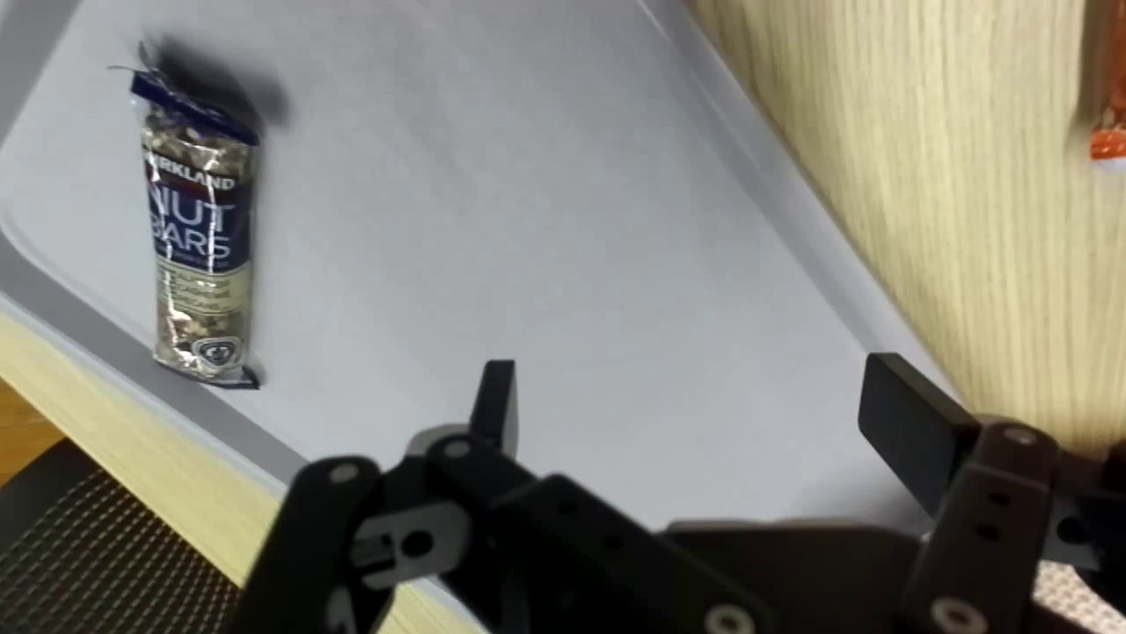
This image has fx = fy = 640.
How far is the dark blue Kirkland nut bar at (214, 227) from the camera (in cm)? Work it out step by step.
True span ≈ 3.5 cm
Endpoints: (152, 233), (250, 225)
Span in pixels = √((250 − 152)² + (233 − 225)²) = 98 px
Depth = focal length × true span ÷ span in pixels = 640 × 3.5 ÷ 98 = 22.9 cm
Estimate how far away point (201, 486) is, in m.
0.38
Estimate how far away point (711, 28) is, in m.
0.19
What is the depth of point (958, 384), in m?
0.25
